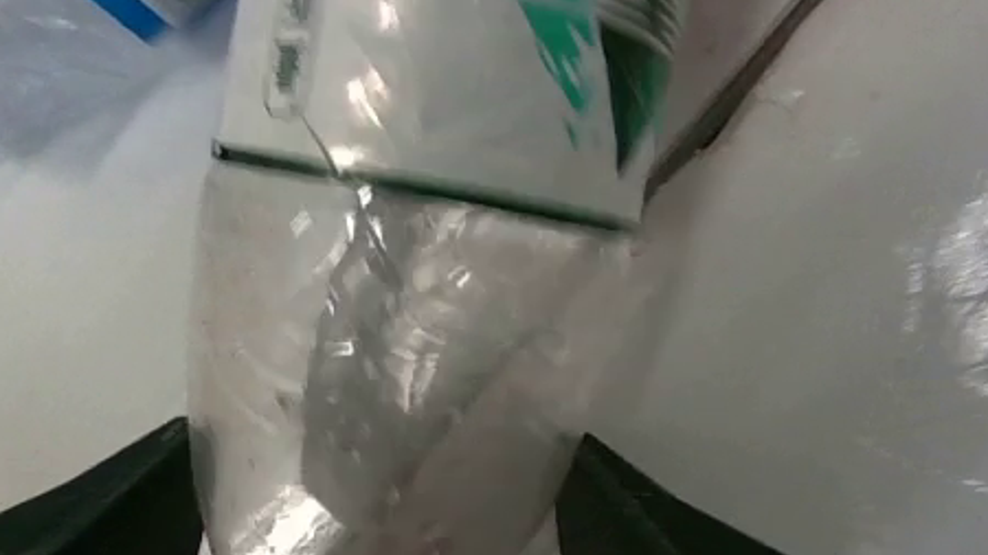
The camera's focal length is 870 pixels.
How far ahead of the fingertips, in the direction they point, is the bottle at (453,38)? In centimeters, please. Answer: 1.1 centimeters
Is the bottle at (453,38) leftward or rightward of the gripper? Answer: right
